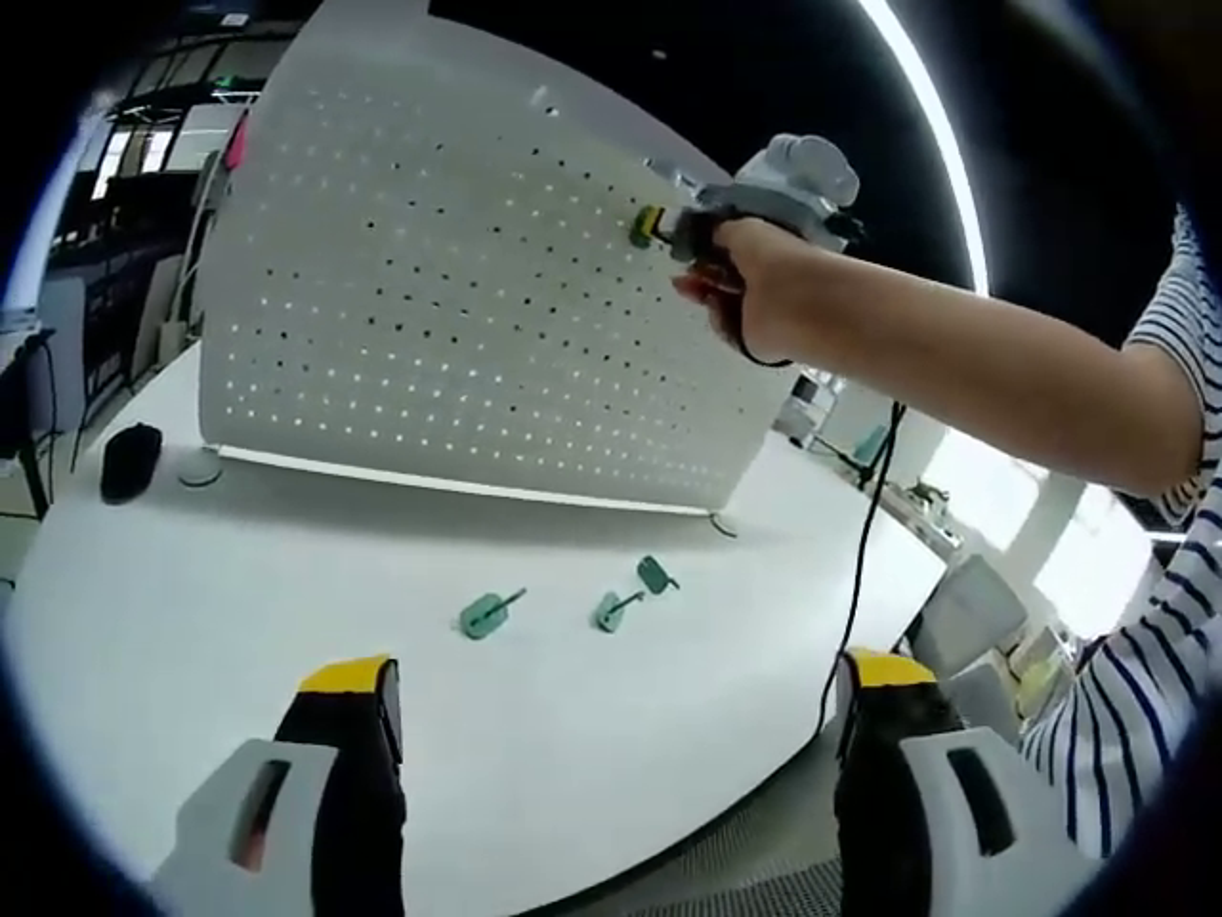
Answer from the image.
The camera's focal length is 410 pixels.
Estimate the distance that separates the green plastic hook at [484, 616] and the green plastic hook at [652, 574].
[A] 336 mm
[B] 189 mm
[B] 189 mm
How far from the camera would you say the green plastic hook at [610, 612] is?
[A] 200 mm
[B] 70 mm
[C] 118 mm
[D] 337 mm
[D] 337 mm
